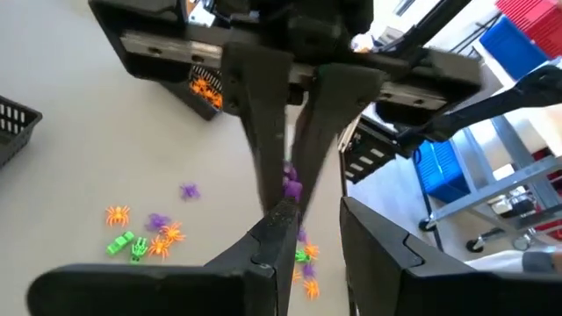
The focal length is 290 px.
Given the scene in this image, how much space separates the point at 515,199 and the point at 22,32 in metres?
2.645

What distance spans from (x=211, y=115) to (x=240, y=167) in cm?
11.1

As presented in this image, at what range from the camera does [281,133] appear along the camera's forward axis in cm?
12.7

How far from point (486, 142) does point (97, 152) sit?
288.0cm

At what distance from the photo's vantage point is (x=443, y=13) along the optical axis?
0.544 metres

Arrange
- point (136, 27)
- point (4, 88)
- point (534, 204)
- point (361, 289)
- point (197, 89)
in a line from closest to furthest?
point (361, 289) → point (136, 27) → point (4, 88) → point (197, 89) → point (534, 204)

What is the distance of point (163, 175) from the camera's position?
434 mm

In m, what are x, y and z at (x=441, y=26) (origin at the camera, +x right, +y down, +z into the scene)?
(0.312, -0.266, 0.556)

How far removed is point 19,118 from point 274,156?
381 millimetres

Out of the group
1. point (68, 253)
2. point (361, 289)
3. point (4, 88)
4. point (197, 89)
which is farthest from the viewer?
point (197, 89)

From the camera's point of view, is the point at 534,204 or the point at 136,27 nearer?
the point at 136,27

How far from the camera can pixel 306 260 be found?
18.91 inches

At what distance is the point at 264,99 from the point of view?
0.403 feet

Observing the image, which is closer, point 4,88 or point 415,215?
point 4,88

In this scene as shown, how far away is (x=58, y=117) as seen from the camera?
1.301ft

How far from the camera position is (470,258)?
2.196 metres

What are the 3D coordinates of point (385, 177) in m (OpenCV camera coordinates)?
(0.808, 0.132, 2.243)

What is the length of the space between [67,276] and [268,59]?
0.101 metres

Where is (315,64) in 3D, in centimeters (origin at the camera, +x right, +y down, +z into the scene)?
(1.5, -4.4, 13.0)

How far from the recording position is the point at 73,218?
34.2 centimetres

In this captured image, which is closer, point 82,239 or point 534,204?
point 82,239

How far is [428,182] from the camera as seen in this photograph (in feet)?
8.026

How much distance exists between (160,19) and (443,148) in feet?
9.143
